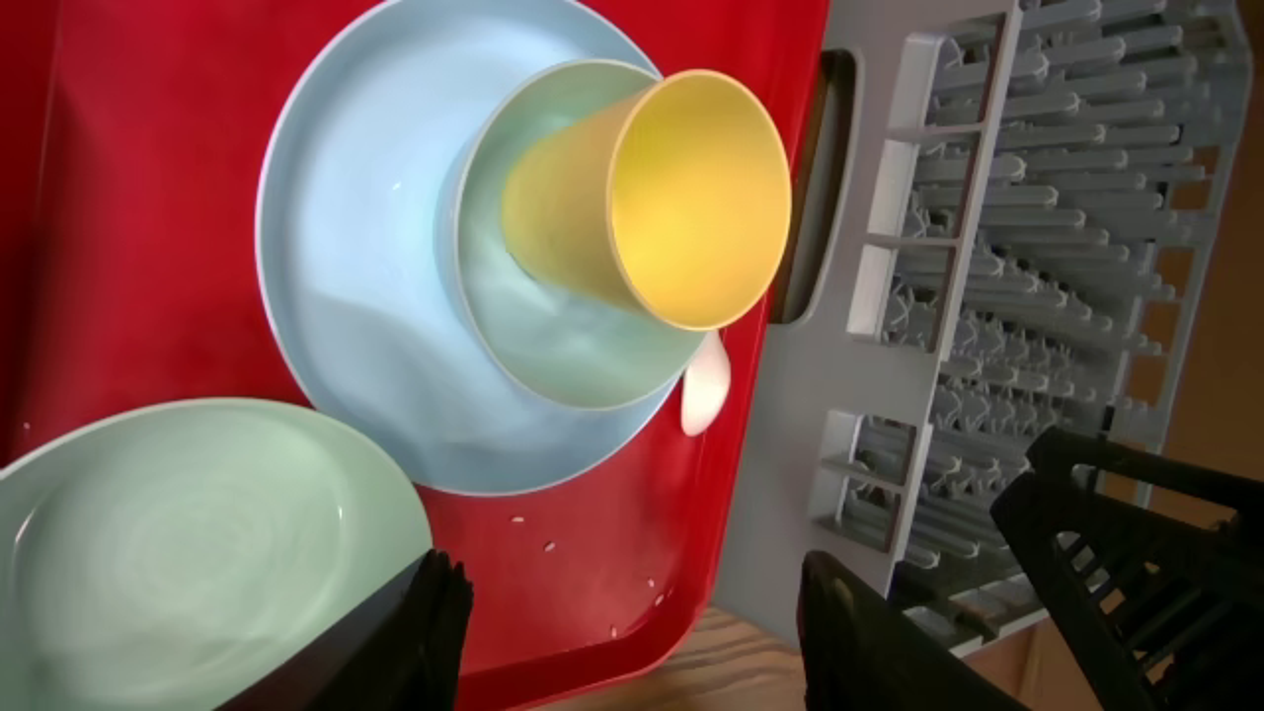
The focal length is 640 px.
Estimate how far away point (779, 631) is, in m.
0.334
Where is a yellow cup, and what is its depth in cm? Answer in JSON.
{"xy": [646, 194], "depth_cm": 24.9}
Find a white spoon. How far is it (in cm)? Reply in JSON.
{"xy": [708, 374], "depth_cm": 32.2}
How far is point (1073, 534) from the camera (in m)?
0.156
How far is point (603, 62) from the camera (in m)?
0.204
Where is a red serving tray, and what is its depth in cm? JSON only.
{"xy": [133, 137], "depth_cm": 17.5}
